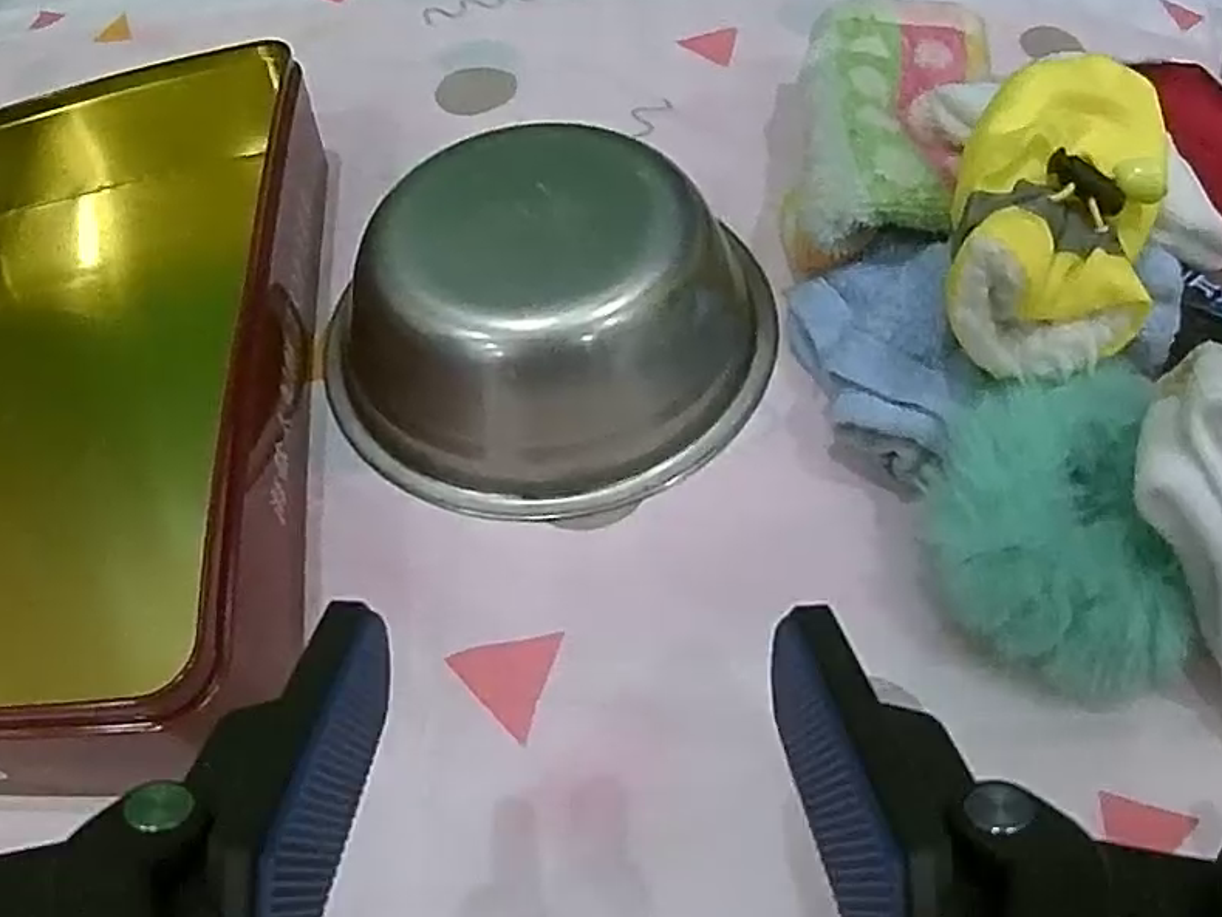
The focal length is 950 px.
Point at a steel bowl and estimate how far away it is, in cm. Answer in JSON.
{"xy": [557, 314], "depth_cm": 22.5}
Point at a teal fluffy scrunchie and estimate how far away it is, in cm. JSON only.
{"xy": [1047, 520], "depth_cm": 18.2}
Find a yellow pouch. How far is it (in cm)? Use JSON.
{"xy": [1058, 195], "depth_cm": 19.6}
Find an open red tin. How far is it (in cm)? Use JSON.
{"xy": [19, 384], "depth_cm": 27.9}
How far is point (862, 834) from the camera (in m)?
0.080
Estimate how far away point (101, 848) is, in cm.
6.8
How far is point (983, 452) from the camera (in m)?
0.193
